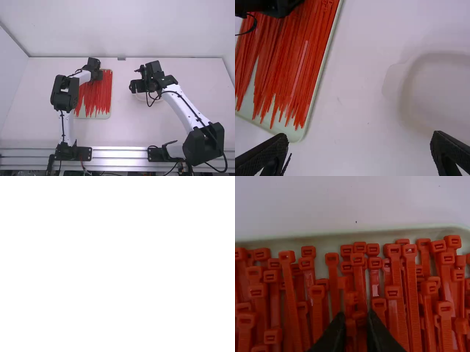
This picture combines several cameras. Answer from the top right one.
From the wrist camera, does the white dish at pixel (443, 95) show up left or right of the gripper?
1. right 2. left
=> 1. right
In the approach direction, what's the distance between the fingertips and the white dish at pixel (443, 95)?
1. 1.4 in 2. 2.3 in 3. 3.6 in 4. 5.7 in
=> 4. 5.7 in
